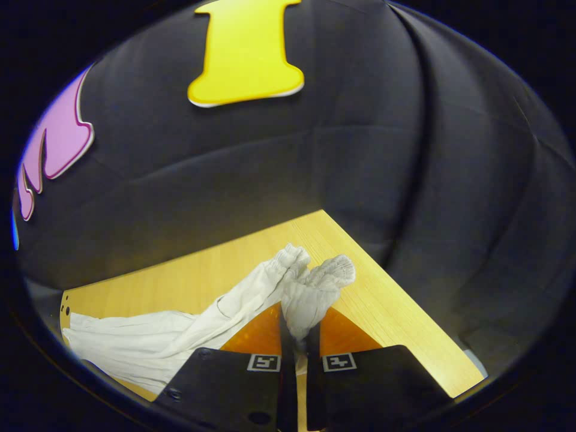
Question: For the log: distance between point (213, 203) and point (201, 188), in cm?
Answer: 3.8

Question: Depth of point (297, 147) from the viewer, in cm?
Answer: 33.5

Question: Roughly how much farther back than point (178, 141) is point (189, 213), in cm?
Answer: 7.7

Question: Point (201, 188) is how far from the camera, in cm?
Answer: 30.9

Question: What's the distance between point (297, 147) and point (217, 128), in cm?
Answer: 15.1

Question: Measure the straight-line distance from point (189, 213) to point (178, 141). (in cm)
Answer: 15.0

